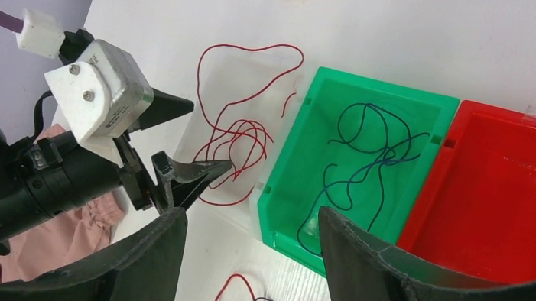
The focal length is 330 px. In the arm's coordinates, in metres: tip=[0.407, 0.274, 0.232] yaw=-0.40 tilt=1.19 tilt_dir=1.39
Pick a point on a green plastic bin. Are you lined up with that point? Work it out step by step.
Green plastic bin: at (339, 89)
Going straight down, the gripper lands at: (352, 237)
Offset right in the picture ≈ 0.013 m (measured parallel to the ground, though from here the point appears left of the landing spot)
Offset up in the picture ≈ 0.128 m
Picture right, in the arm's axes = (cos(yaw), sin(yaw)) = (cos(-0.40), sin(-0.40)) = (0.921, -0.389)
Picture up, in the arm's axes = (-sin(yaw), cos(yaw)) = (0.389, 0.921)
Move = offset right × picture right + offset up × picture up = 0.013 × (0.921, -0.389) + 0.128 × (0.389, 0.921) = (0.062, 0.113) m
Goal = tip + move = (0.407, 0.274) + (0.062, 0.113) = (0.469, 0.387) m
Length of the move = √(0.062² + 0.113²) = 0.129 m
Lined up (within 0.02 m)? 0.129 ≥ 0.02, so no
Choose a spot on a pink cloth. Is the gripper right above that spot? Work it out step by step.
Pink cloth: at (73, 234)
Going straight down, the gripper lands at: (352, 237)
Offset right in the picture ≈ -0.395 m
Offset up in the picture ≈ 0.012 m
Picture right, in the arm's axes = (cos(yaw), sin(yaw)) = (cos(-0.40), sin(-0.40)) = (0.921, -0.389)
Picture up, in the arm's axes = (-sin(yaw), cos(yaw)) = (0.389, 0.921)
Move = offset right × picture right + offset up × picture up = -0.395 × (0.921, -0.389) + 0.012 × (0.389, 0.921) = (-0.359, 0.165) m
Goal = tip + move = (0.407, 0.274) + (-0.359, 0.165) = (0.048, 0.439) m
Length of the move = √((-0.359)² + 0.165²) = 0.395 m
Lined up (within 0.02 m)? 0.395 ≥ 0.02, so no
